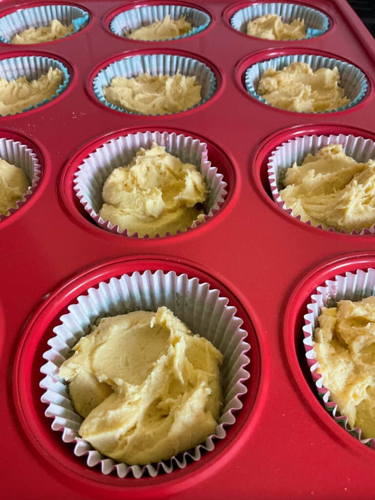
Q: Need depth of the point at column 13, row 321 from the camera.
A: 0.214 metres.
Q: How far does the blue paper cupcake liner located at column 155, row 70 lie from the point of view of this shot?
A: 0.349 metres.
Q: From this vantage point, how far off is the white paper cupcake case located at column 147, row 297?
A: 0.234 metres.
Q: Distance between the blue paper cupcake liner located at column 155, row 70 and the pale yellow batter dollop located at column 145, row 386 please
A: 0.200 metres.
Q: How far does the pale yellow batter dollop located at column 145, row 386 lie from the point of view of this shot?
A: 0.205 metres.
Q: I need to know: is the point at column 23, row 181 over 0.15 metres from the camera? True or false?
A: True.
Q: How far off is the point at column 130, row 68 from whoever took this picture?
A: 0.344 metres.
